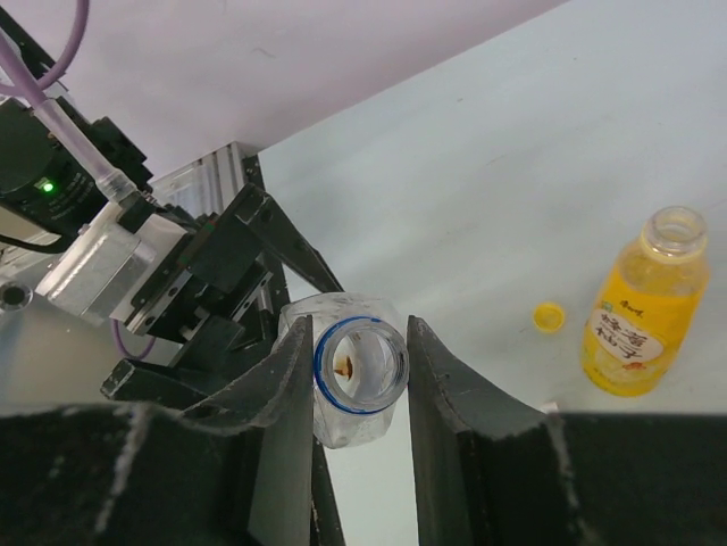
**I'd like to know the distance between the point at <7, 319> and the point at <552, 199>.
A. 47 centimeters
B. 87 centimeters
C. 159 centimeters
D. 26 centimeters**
B

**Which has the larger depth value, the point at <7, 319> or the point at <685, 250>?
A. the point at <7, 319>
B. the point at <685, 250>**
A

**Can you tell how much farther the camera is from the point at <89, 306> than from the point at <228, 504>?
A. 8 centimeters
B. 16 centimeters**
B

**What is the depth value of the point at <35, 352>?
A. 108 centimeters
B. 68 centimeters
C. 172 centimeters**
B

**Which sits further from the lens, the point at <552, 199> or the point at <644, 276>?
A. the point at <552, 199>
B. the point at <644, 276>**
A

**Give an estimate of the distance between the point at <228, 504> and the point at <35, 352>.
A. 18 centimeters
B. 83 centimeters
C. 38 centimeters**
B

